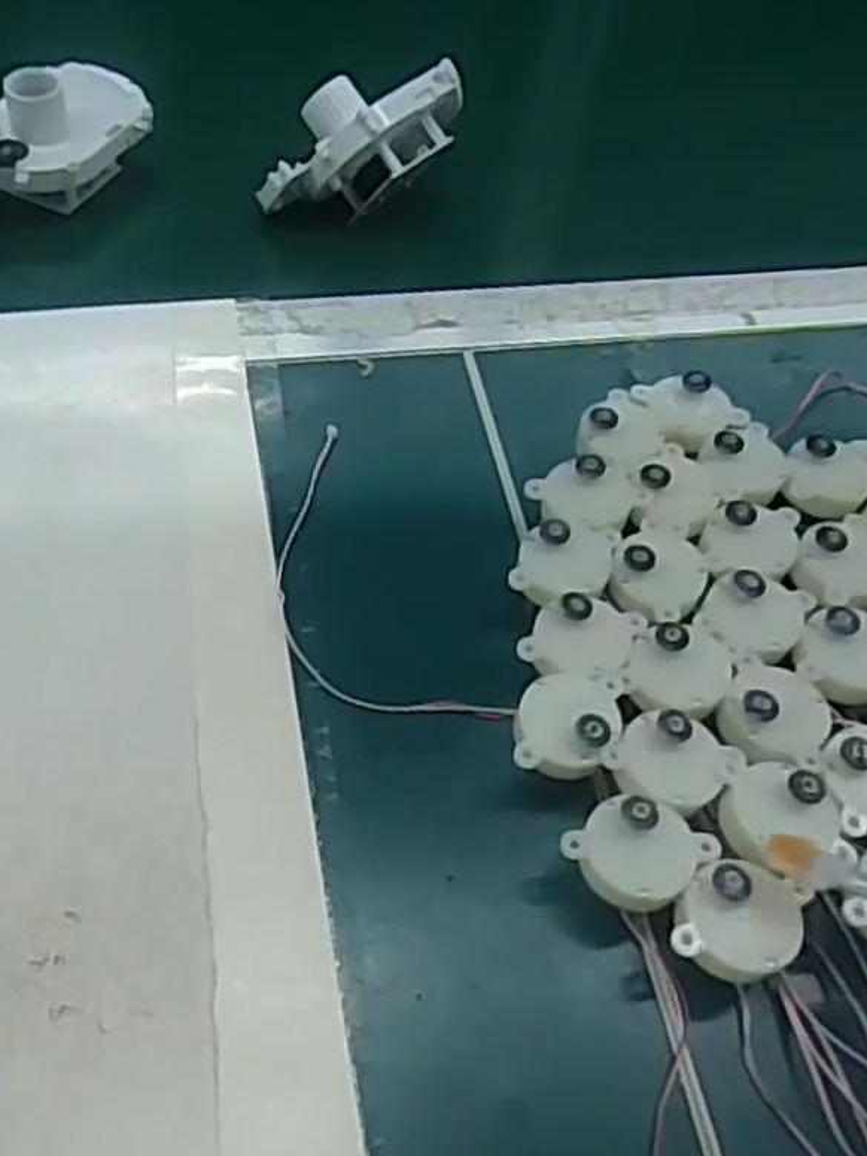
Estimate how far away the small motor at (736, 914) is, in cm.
30.0
